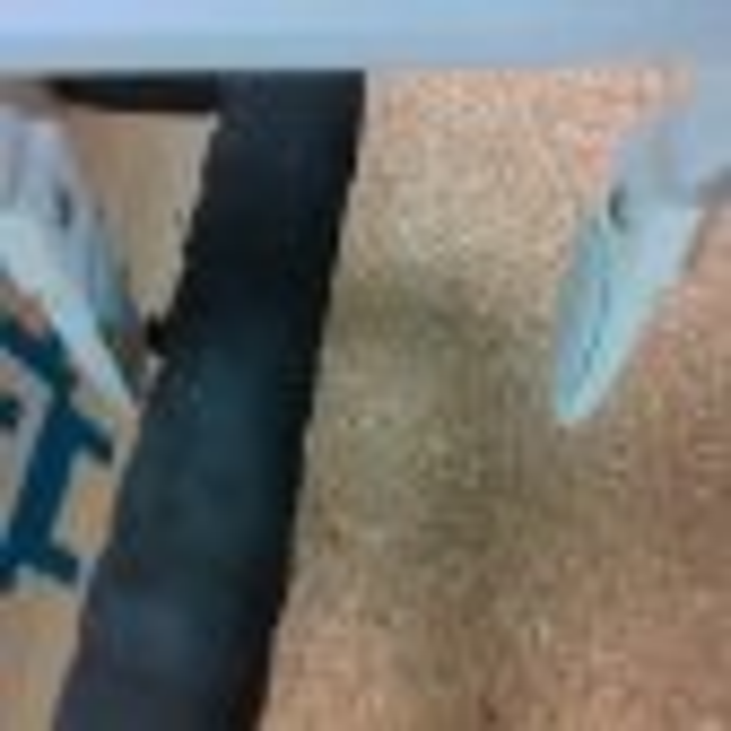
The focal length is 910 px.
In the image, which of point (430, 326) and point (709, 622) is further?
point (430, 326)

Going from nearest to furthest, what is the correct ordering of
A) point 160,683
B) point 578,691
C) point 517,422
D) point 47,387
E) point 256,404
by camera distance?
point 160,683 < point 256,404 < point 47,387 < point 578,691 < point 517,422

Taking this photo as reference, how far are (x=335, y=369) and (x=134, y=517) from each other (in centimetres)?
19.3

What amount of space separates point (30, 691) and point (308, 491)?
0.117m

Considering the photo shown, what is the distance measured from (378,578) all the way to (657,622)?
0.280ft

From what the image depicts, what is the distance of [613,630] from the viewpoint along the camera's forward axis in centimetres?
27.1

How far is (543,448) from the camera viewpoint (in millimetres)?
303

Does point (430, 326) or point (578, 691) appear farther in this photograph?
point (430, 326)

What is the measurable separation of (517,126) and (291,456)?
250mm

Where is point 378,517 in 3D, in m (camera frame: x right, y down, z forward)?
(0.001, 0.050, 0.305)

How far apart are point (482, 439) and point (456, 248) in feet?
0.265

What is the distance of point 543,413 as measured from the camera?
1.014 feet

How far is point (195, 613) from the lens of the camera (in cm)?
13.8

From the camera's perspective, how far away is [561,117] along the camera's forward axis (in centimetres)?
36.6

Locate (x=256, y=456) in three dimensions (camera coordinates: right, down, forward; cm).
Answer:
(-2.0, 1.5, 15.2)

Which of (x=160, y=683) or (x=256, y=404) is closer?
(x=160, y=683)

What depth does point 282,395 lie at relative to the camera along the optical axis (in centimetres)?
15.9

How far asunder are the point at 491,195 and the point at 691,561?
0.516 ft

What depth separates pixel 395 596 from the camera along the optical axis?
0.291m

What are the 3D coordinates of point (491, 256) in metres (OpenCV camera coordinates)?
(0.044, -0.042, 0.344)

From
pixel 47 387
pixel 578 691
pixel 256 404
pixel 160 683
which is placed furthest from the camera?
pixel 578 691

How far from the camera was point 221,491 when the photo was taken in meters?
0.147

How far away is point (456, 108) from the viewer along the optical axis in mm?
380
